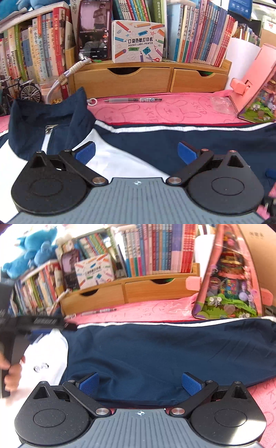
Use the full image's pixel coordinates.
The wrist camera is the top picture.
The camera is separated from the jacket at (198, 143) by 19.1 cm.
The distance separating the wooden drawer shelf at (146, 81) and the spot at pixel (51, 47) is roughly 24.7 cm.
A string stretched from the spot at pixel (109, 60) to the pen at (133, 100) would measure 10.9 cm.
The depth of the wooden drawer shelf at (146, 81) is 30.0 cm.
